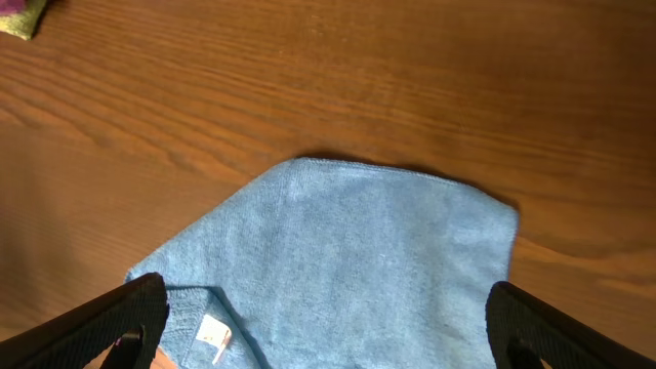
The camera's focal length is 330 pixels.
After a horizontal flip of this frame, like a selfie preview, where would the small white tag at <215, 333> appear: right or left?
right
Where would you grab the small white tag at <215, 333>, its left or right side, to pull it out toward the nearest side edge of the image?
left
